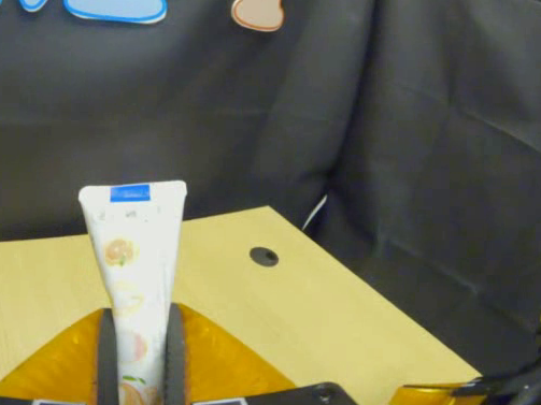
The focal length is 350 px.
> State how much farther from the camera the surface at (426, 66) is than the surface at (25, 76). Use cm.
38.2
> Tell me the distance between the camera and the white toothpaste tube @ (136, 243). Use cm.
11.4
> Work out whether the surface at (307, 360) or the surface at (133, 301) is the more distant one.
surface at (307, 360)
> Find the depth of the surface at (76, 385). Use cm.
7.4
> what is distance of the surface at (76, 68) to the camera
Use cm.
41.2
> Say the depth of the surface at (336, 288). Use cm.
66.1
